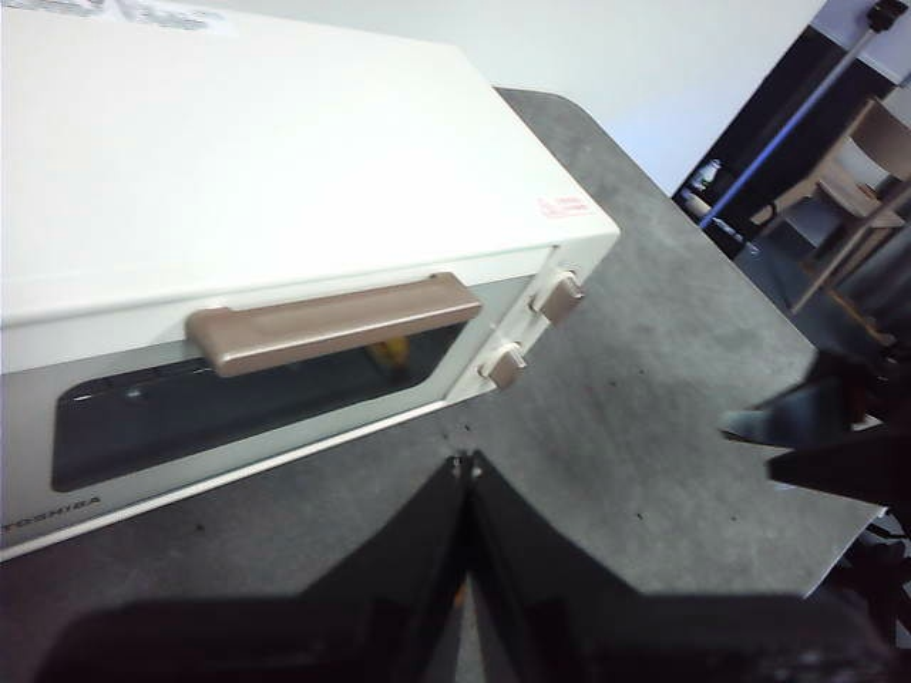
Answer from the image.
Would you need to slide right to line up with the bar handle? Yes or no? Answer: no
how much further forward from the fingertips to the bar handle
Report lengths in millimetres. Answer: 151 millimeters or so.
